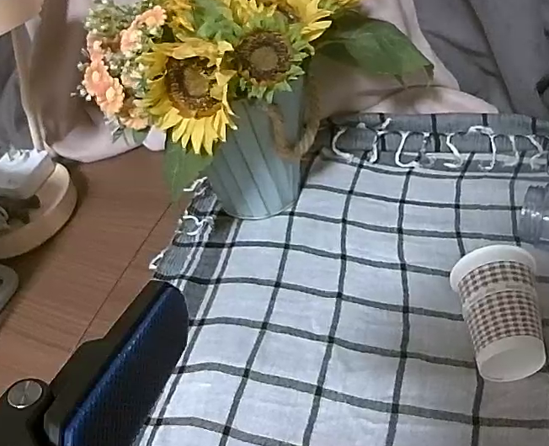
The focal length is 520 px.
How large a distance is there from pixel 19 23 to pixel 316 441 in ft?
1.608

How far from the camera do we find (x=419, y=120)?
2.001 ft

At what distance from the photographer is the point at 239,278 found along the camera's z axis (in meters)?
0.519

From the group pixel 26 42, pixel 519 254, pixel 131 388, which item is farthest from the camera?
pixel 26 42

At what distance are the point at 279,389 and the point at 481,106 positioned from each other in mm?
429

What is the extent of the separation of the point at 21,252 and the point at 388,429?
476 mm

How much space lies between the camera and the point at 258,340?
0.451m

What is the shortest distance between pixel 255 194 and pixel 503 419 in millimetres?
340

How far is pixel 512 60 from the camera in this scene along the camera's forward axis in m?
0.517

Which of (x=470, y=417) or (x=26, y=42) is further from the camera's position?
(x=26, y=42)

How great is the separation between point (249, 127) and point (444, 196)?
0.777 feet

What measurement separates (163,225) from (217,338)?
0.201 meters

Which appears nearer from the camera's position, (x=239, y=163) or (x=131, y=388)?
(x=131, y=388)

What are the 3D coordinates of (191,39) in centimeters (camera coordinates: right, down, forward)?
(-7.1, -14.2, 39.2)

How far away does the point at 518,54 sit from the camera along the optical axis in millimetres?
507

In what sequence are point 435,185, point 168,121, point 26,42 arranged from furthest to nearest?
1. point 26,42
2. point 435,185
3. point 168,121

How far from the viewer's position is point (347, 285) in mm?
487

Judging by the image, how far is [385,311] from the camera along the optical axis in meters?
0.454

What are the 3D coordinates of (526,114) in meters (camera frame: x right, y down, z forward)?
(0.306, -0.128, 0.567)

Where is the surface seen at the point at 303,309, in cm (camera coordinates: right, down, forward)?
(2.5, 7.9, 47.4)

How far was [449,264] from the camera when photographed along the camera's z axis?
48.1 centimetres

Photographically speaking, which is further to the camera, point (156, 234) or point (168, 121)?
point (156, 234)

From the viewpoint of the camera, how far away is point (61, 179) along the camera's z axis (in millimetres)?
666
